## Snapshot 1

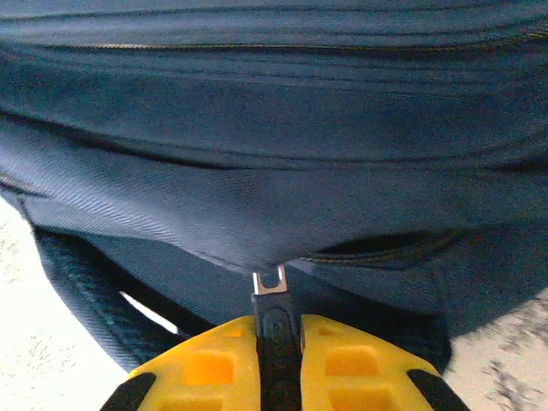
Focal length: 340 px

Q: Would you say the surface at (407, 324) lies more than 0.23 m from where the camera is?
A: no
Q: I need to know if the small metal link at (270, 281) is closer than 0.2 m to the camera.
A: yes
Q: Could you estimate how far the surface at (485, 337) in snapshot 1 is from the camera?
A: approx. 0.126 m
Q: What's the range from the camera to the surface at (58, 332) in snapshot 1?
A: approx. 0.172 m
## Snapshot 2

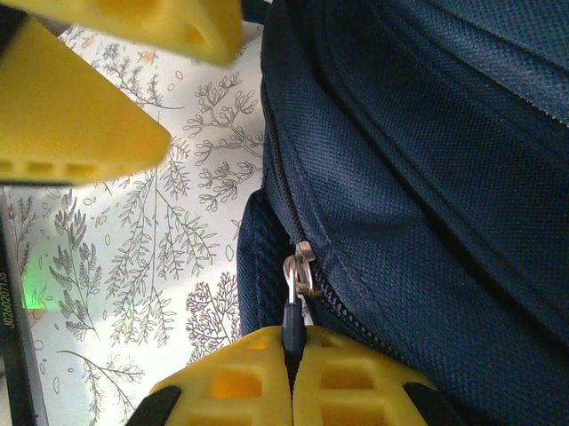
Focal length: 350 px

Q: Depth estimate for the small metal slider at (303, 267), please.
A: approx. 0.085 m
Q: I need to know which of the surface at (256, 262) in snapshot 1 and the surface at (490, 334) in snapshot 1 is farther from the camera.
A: the surface at (490, 334) in snapshot 1
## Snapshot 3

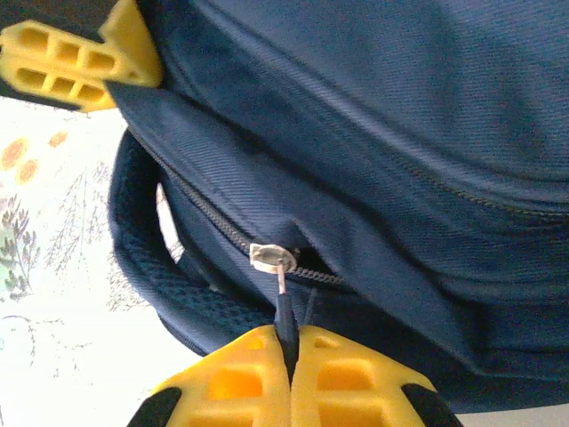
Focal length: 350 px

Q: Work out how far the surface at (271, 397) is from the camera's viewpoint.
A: approx. 0.060 m
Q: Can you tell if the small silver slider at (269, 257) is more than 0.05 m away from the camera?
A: yes
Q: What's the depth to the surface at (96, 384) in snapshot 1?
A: approx. 0.158 m
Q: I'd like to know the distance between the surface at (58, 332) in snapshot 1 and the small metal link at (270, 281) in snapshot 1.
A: approx. 0.147 m
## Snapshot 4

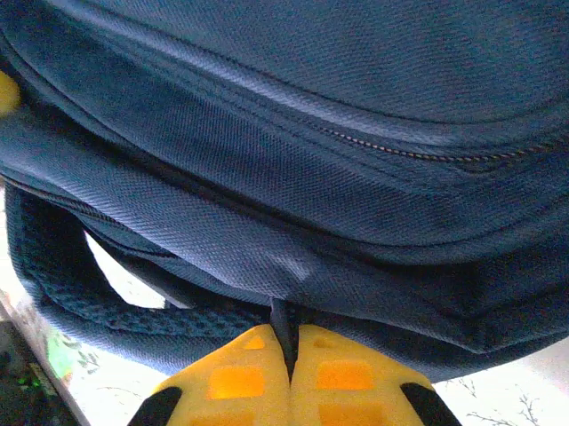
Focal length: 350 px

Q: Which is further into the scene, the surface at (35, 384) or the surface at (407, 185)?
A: the surface at (35, 384)
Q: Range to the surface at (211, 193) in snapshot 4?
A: approx. 0.096 m
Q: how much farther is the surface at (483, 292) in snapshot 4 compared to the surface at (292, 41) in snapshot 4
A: approx. 0.022 m
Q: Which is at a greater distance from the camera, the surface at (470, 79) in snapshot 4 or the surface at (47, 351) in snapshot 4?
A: the surface at (47, 351) in snapshot 4
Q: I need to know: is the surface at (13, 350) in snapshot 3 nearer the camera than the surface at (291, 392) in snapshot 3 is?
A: no
